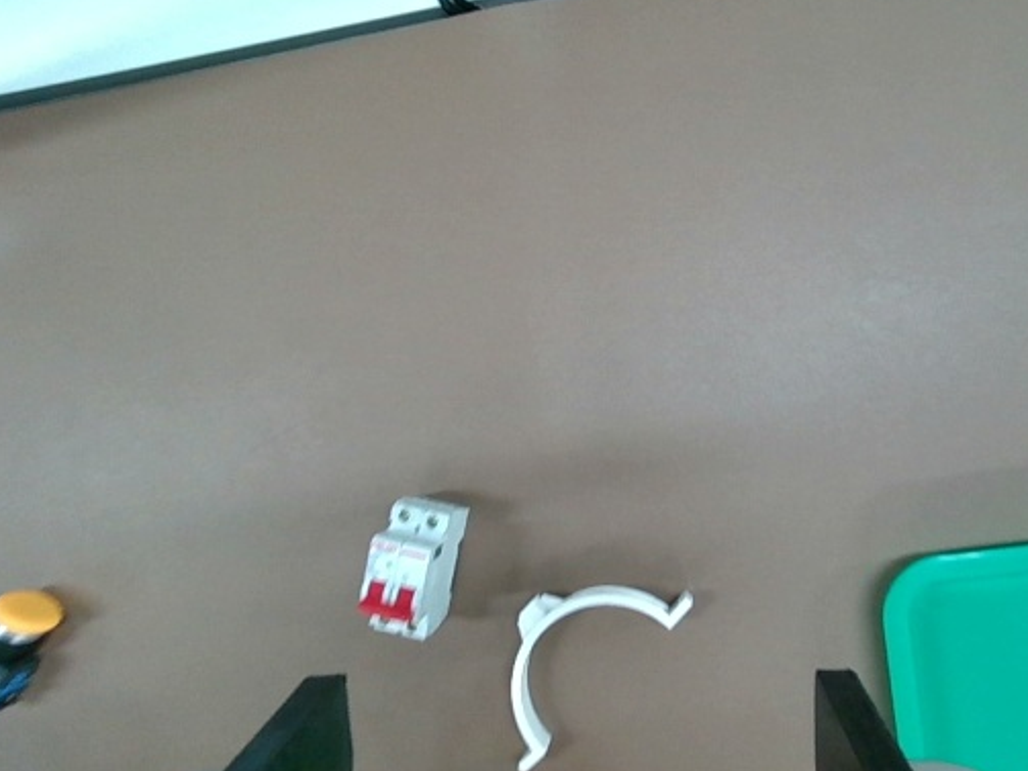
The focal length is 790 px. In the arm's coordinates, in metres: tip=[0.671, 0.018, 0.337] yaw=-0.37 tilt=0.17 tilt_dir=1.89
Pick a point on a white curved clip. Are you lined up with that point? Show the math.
White curved clip: pixel (544, 608)
Going straight down, the gripper lands at: (669, 497)
Offset right in the picture ≈ -0.079 m
Offset up in the picture ≈ -0.068 m
Picture right, in the arm's axes = (cos(yaw), sin(yaw)) = (cos(-0.37), sin(-0.37)) = (0.932, -0.362)
Picture up, in the arm's axes = (-sin(yaw), cos(yaw)) = (0.362, 0.932)
Move = offset right * picture right + offset up * picture up = -0.079 * (0.932, -0.362) + (-0.068) * (0.362, 0.932) = (-0.098, -0.035) m
Goal = tip + move = (0.671, 0.018) + (-0.098, -0.035) = (0.573, -0.017) m
Length of the move = sqrt((-0.098)^2 + (-0.035)^2) = 0.104 m
Lined up (within 0.02 m)? 0.104 >= 0.02, so no
